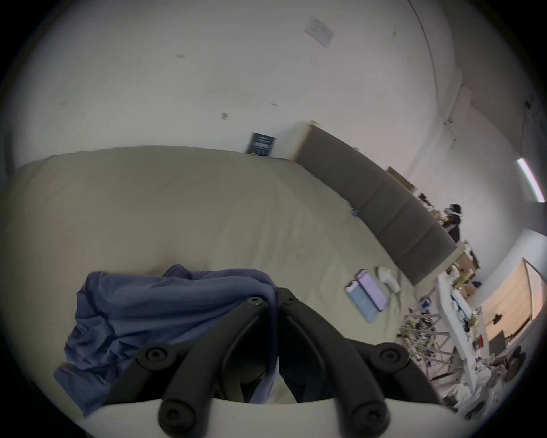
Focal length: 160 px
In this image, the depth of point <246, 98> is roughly 30.3in.
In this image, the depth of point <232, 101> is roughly 29.3in.
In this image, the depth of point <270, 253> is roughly 16.6in.
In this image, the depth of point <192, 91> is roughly 23.0in.
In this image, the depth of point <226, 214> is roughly 17.8in.
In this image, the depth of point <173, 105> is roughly 23.0in.
